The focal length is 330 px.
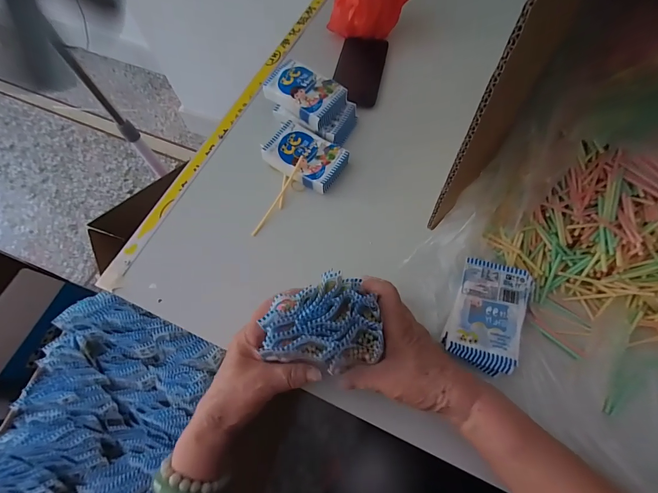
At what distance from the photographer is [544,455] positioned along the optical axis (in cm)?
26.4

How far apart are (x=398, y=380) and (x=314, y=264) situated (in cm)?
20.8

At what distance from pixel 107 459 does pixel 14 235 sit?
1.251 m

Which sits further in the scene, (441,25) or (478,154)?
(441,25)

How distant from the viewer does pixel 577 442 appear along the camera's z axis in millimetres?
312

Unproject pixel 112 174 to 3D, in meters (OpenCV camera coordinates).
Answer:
(-0.864, -0.289, 1.332)

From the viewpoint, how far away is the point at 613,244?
0.352 m

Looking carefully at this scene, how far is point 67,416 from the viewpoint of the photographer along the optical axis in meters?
0.436

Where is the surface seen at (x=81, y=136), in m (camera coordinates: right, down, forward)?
(-1.059, -0.469, 1.426)

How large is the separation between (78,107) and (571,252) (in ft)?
6.352

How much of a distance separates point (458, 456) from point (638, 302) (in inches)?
10.46

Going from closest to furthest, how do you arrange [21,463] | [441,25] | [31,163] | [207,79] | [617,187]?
[617,187] < [21,463] < [441,25] < [207,79] < [31,163]

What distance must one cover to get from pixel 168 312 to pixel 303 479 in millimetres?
723

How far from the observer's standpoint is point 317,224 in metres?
0.462

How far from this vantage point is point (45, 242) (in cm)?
121.4

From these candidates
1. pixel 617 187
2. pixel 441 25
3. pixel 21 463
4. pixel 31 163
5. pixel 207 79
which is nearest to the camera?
pixel 617 187

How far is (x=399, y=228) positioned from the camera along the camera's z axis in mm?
481

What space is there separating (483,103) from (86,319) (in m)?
0.550

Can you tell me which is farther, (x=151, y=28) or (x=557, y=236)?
(x=151, y=28)

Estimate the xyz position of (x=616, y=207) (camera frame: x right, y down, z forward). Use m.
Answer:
(0.306, -0.042, 0.356)

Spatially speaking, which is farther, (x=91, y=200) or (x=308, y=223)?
(x=91, y=200)

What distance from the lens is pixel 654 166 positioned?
355mm

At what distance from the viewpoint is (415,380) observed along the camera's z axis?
293mm
